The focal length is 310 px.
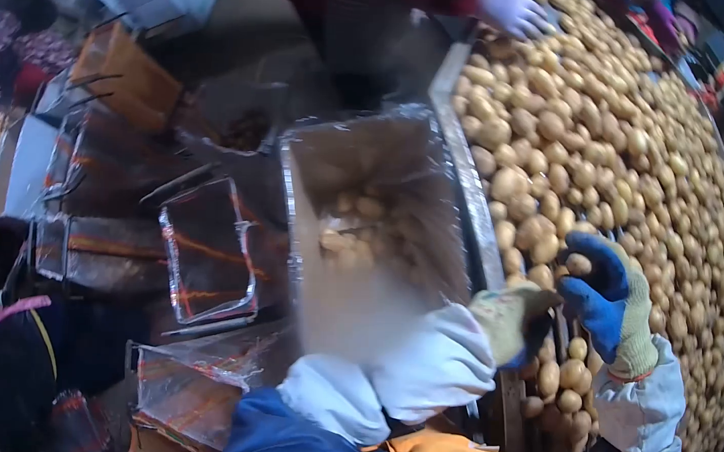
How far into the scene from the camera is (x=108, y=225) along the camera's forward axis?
78.8cm

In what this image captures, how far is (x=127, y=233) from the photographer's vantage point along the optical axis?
860mm

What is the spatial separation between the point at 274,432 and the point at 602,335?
0.305 m

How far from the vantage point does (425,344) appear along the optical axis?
29.1cm

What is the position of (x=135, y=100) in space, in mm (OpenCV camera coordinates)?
(-791, -464, 825)

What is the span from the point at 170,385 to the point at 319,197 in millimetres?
626

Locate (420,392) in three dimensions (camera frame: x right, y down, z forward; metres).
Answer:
(0.059, 0.159, 0.267)

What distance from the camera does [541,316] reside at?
29.7 cm

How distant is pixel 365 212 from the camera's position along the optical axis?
0.698 metres

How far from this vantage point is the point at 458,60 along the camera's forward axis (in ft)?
1.523

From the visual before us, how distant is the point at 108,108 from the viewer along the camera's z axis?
759 millimetres

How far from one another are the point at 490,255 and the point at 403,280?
28.1 cm

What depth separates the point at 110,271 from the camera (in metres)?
0.792

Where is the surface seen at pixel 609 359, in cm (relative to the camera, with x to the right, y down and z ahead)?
(23.8, 12.0, 20.5)

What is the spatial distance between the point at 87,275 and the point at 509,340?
1.022 metres

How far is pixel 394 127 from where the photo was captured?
0.479 meters
